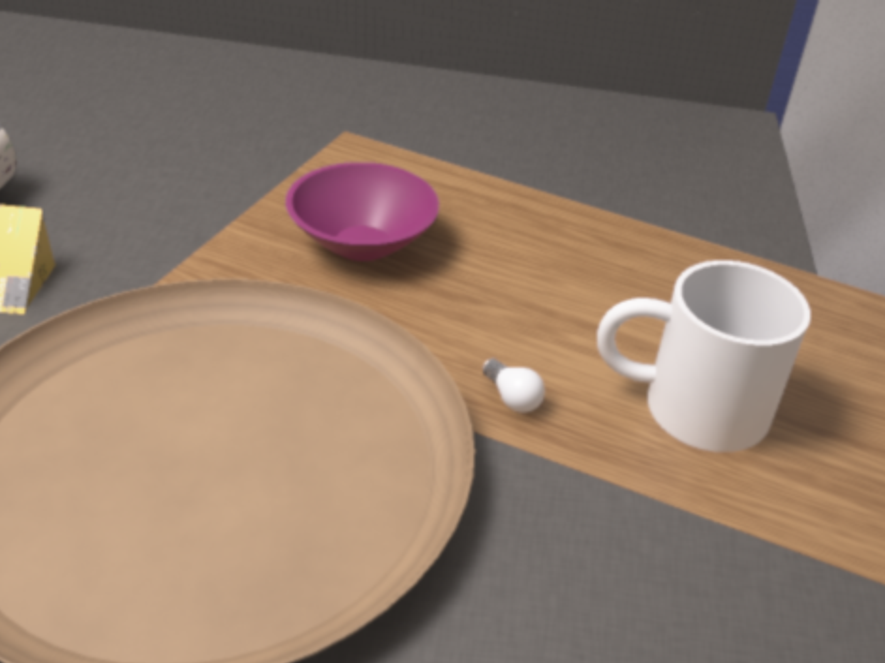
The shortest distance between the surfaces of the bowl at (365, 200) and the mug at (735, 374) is 14.4 centimeters.
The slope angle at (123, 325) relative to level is 32°.
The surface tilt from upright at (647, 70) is 0°.
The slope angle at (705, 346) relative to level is 90°.
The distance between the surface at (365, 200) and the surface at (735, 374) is 30.0 centimeters.
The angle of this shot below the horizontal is 40°.
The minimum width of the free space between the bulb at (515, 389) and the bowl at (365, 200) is 10.6 centimeters.
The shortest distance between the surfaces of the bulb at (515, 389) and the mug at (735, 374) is 3.7 centimeters.
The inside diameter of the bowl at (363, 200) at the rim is 9.1 centimeters.
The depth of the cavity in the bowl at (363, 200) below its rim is 3.2 centimeters.
